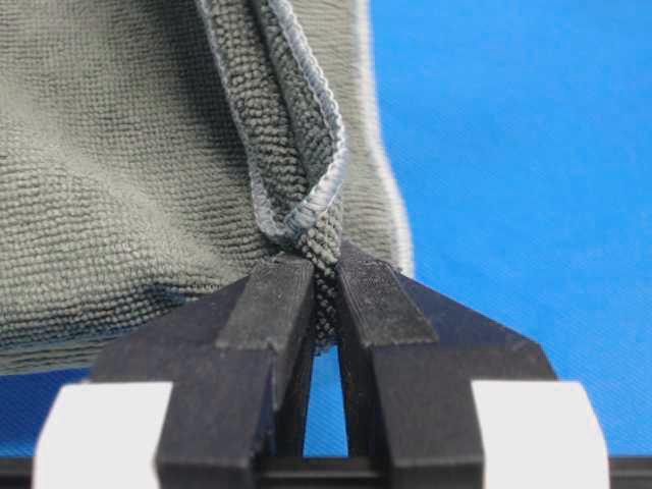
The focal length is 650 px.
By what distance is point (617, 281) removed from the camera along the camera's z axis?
0.21 metres

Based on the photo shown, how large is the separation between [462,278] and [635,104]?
0.09 m

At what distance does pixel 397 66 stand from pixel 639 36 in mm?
89

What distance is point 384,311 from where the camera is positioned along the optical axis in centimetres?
9.7

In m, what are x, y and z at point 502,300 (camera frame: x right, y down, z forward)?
(0.058, 0.018, 0.200)

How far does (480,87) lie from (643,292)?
0.08 m

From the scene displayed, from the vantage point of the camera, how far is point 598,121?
0.21m

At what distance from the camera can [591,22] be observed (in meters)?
0.22

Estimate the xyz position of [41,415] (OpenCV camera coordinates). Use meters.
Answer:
(-0.077, 0.049, 0.182)

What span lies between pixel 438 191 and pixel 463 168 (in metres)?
0.01

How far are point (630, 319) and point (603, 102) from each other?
7.2 cm

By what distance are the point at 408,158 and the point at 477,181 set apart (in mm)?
23

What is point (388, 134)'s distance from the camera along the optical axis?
8.00 inches

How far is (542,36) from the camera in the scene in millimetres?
218

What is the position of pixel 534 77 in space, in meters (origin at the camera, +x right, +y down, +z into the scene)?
(0.073, -0.054, 0.214)

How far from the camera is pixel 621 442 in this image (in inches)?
7.77

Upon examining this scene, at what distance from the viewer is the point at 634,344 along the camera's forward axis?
20.4cm

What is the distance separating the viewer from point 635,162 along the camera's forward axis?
0.21 metres
